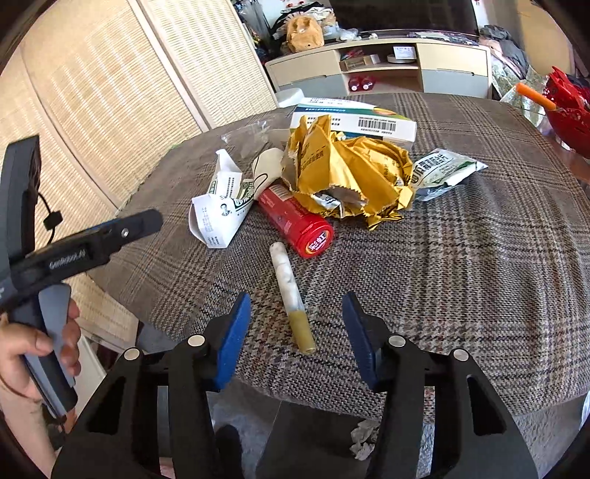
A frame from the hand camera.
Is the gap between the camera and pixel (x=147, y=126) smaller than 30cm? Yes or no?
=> No.
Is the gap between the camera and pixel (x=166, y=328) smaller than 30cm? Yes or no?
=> Yes.
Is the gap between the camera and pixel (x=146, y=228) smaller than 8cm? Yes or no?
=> No.
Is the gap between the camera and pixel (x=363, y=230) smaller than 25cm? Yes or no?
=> Yes.
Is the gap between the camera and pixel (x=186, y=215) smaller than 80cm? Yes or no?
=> Yes.
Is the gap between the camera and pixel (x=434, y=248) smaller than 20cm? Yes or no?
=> Yes.
